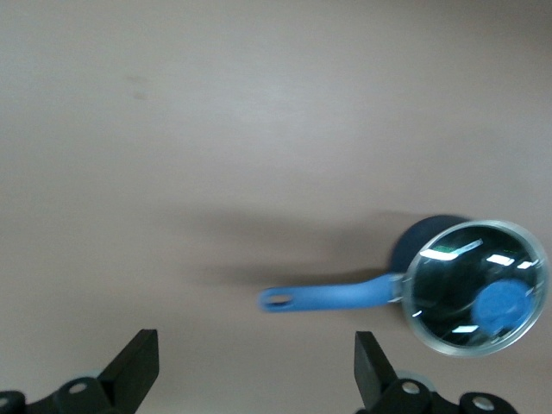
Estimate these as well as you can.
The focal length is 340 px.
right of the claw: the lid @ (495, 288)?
Yes.

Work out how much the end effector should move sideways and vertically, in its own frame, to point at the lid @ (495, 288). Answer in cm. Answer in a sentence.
In the end effector's frame, pointing the fingers straight at the lid @ (495, 288) calls for a shift of 26.5 cm to the right and 4.9 cm down.

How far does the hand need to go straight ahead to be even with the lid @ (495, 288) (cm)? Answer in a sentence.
Only counting the approach direction, the lid @ (495, 288) is forward of the fingertip plane by 22.2 cm.

